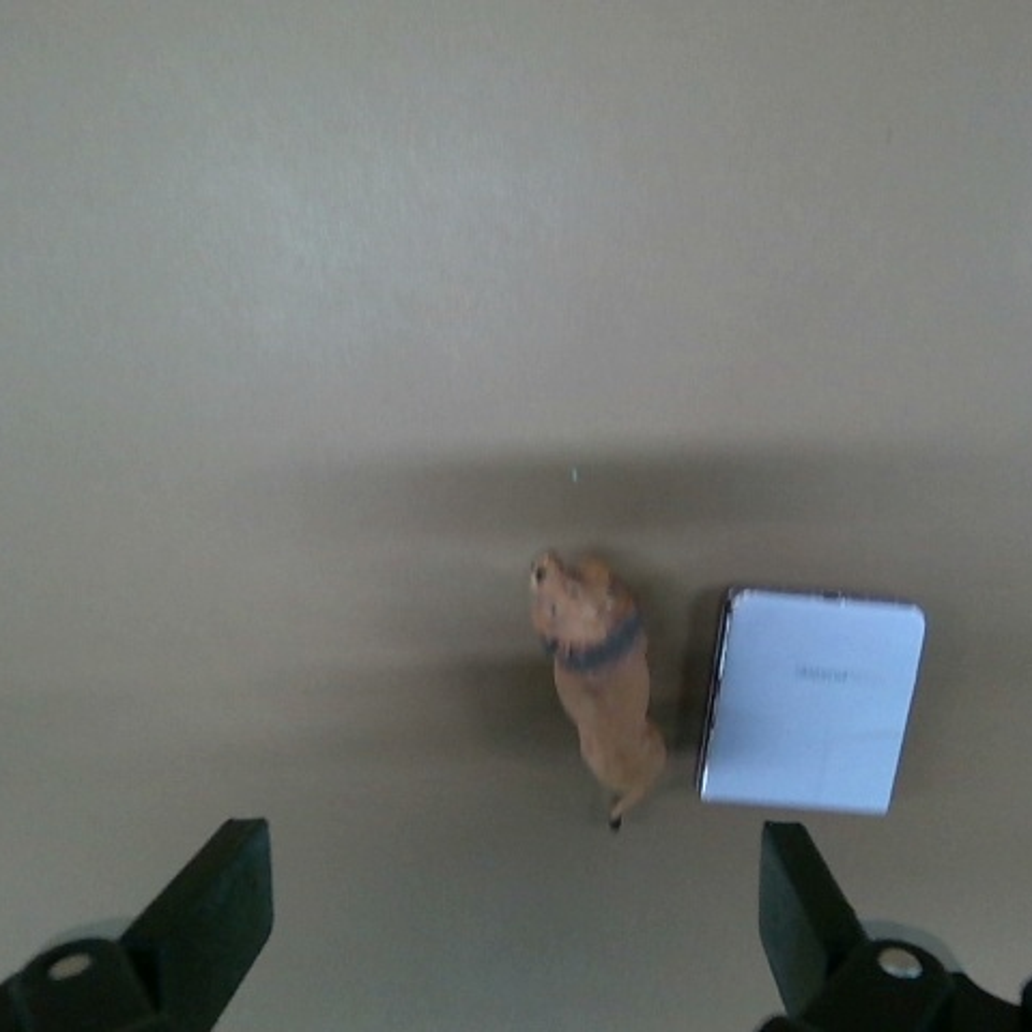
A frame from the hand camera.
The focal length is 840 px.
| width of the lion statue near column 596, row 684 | 32 millimeters. |
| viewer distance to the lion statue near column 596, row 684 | 267 millimeters. |
